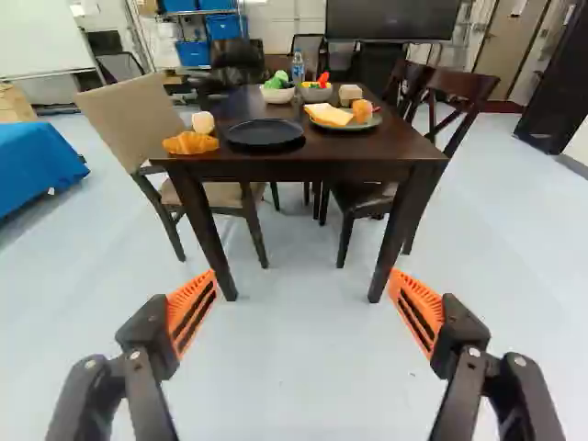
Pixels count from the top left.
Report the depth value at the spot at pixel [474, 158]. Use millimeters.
2265 millimeters
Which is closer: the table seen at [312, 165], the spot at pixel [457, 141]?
The table seen at [312, 165]
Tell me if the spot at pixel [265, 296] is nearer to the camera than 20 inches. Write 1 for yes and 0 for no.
0
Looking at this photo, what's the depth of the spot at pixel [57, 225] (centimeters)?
156.3 centimeters
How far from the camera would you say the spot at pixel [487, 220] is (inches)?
59.6 inches
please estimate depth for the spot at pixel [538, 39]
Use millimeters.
3238 millimeters
